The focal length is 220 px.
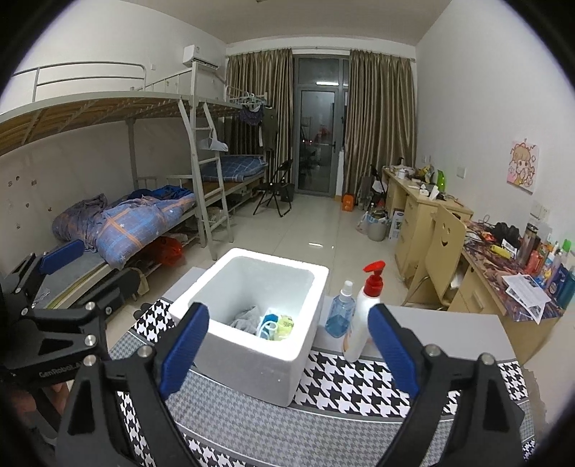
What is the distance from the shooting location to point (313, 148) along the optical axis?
3590 millimetres

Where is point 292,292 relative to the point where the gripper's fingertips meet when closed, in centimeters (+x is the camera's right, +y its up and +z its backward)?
(0.7, -4.3, -23.4)

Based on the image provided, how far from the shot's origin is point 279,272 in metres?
0.357

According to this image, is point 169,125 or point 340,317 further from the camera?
point 169,125

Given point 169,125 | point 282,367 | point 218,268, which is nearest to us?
point 282,367

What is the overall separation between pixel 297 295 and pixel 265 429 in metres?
0.229

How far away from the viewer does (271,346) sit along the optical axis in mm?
212

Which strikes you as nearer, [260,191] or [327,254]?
[327,254]

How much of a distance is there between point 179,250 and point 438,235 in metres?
1.910

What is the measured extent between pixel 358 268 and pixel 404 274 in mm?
442

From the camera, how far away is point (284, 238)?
7.938ft

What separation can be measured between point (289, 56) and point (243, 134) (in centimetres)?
169.3

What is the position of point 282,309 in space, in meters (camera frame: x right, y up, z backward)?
(-0.009, -0.116, -0.387)

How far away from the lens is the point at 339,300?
386 millimetres

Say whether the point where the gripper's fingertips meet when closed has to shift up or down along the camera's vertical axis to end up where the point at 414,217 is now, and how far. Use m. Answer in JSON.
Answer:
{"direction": "up", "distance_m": 0.262}

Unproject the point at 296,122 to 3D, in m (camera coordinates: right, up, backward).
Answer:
(0.155, 2.117, -3.407)

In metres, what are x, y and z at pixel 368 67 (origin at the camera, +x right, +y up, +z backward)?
(1.310, 2.879, -2.526)

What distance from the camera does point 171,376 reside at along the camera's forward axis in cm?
6.4

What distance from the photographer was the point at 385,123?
291.3 centimetres

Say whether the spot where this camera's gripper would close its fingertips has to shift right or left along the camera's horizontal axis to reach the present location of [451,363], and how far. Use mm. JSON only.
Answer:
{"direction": "right", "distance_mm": 62}

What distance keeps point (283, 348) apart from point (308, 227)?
2.528 metres

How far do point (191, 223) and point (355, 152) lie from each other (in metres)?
2.687

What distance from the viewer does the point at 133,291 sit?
0.392 feet

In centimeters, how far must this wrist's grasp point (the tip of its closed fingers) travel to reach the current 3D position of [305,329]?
12.0

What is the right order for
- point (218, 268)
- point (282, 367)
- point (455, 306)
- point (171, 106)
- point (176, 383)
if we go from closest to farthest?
point (176, 383) < point (282, 367) < point (218, 268) < point (455, 306) < point (171, 106)

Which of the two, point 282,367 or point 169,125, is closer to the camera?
point 282,367

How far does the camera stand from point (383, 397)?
0.280m
